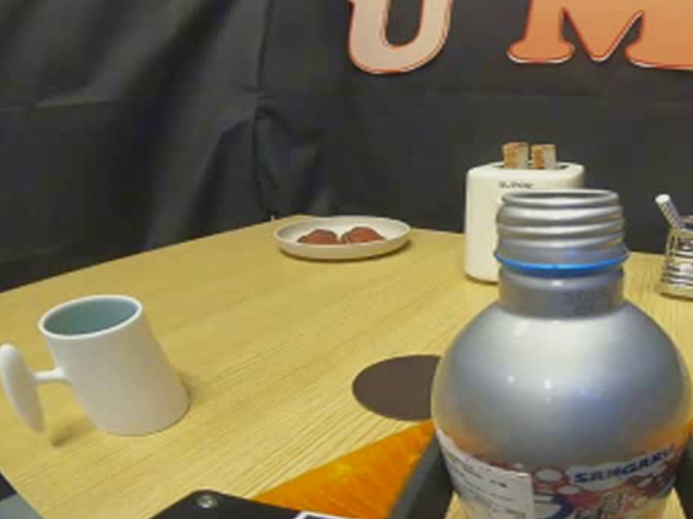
Prompt: How far back from the lens is the silver bottle near (558, 382)? In inches, please.
Response: approximately 3.7 inches

Prompt: Which is further off, the dark round coaster near (395, 387) or the point at (501, 79)?
Response: the point at (501, 79)

Prompt: I need to know: is the point at (507, 366) over 5.1 inches from the camera? Yes or no?
Response: no

Prompt: what's the gap in depth from the point at (590, 70) to the point at (363, 111)
In inches, please.
Response: approximately 14.5 inches

Prompt: Is it the point at (186, 396) or the point at (532, 382) that's closer to the camera?
Response: the point at (532, 382)

Prompt: What depth would a depth sensor at the camera report for the point at (556, 461)? In inches, please.
Response: approximately 3.6 inches

